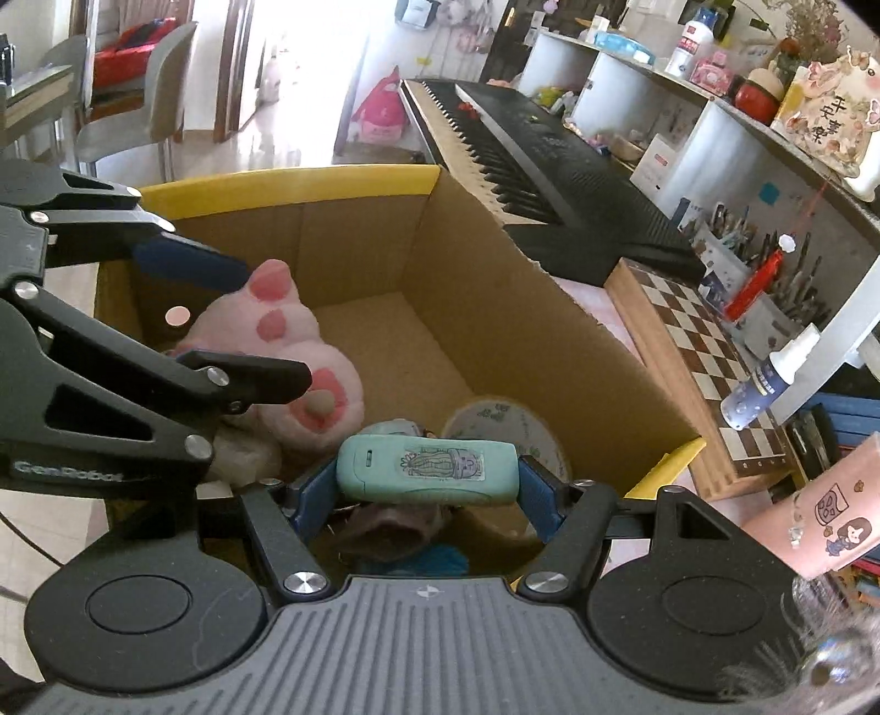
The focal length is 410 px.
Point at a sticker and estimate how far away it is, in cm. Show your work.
Pixel: (432, 462)
Edge pixels: (401, 461), (483, 465)
Size in the image = √((483 - 401)² + (465 - 461)²) = 82 px
Actual size ≈ 2.7 cm
Distance from the camera = focal length · actual size / size in the image = 410 · 2.7 / 82 = 13.5 cm
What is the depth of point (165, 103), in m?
1.09
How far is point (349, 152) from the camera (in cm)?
223.9
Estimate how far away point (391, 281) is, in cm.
32.6
